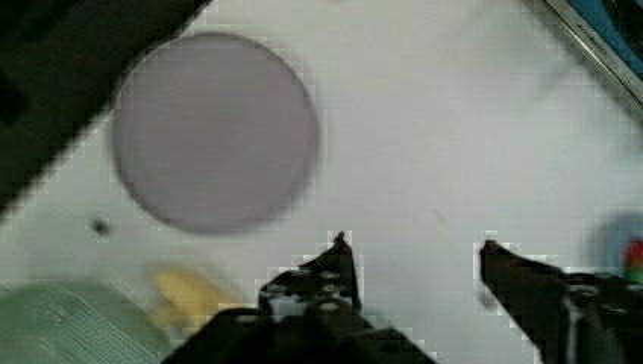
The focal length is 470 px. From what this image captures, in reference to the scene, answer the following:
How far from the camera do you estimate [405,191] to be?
1.528 ft

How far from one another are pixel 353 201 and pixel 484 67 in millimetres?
187

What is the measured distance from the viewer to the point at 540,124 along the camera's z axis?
469 millimetres

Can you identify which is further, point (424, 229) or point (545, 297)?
point (424, 229)

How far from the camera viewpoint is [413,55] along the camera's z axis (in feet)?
1.540

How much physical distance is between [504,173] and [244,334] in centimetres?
41.9

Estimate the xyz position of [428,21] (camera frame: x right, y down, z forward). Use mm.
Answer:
(100, -155, 471)

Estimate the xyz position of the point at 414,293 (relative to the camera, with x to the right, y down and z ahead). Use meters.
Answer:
(0.085, 0.116, 0.463)

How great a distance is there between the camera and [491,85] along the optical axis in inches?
18.46

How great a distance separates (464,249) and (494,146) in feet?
0.352

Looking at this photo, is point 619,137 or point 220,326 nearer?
point 220,326

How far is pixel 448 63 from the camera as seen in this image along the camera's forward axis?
0.469 m

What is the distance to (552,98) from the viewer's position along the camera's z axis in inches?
18.50

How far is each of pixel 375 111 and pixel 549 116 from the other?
0.175 meters

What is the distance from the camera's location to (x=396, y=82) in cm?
46.9

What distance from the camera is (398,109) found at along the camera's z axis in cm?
46.8

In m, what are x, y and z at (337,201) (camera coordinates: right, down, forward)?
(0.008, 0.024, 0.466)

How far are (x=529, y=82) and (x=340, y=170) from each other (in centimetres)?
20.9

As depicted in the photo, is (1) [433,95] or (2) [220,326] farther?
(1) [433,95]

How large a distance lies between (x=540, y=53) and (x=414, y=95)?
0.437ft

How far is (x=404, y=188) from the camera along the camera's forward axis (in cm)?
46.6
